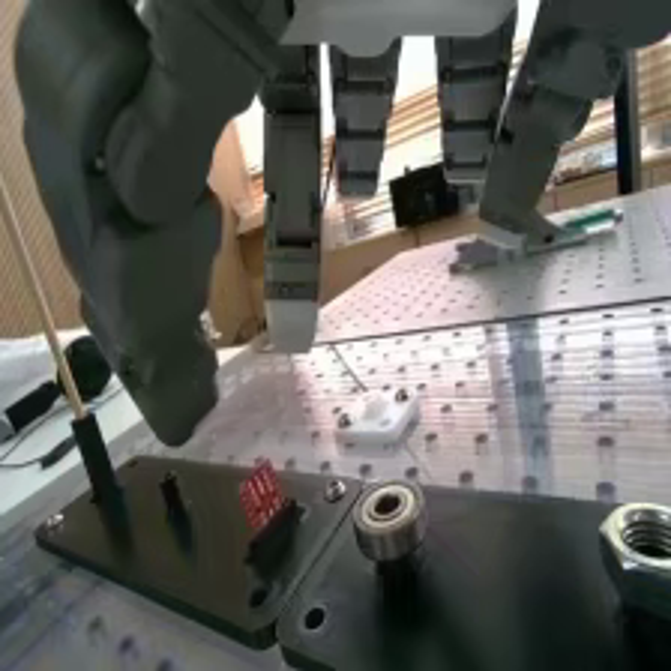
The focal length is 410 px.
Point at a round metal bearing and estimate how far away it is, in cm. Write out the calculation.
Position in the image: (390, 519)
Opposite edges: (354, 522), (426, 522)
Apparent size = 426 - 354 = 72 px
Actual size ≈ 2.3 cm
Depth = focal length * actual size / apparent size = 410 * 2.3 / 72 = 13.1 cm
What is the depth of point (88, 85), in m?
0.063
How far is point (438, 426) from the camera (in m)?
0.215
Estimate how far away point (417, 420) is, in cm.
22.8
